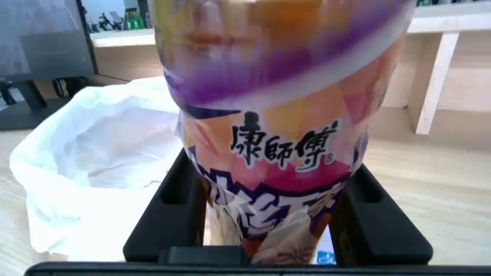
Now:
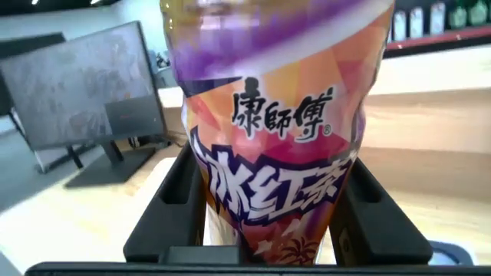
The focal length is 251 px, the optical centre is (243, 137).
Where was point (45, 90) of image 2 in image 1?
out of view
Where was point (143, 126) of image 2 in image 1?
[69, 67]
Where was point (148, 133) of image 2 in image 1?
[75, 74]
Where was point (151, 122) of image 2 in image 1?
[79, 62]
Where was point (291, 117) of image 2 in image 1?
moved
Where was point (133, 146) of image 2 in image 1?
[61, 94]
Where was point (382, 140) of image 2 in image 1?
hidden
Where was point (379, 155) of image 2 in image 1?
hidden
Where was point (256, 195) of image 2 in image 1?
moved
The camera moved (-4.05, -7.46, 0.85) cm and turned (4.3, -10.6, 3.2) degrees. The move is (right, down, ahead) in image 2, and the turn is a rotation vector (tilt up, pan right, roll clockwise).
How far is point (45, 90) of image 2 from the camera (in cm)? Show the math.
Match in image 1: out of view, so can't triangulate
Depth ≈ 71.4 cm
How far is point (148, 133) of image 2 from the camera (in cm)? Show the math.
Match in image 1: (75, 74)
Lens distortion: small
Without the rotation = (75, 74) rotated by (-4.3, 10.6, -3.2) degrees = (135, 106)
Parallax in y = 106 - 133 = -27 px
Pixels from centre = 106 - 137 = -31 px
Depth = (focal length * move down - pixels from centre * move ahead) / parallax = (251 * (-7.46) - (-31) * 0.85) / (-27) = (-1872.46 - (-26.35)) / (-27) = -1846.11 / (-27) = 68.4 cm
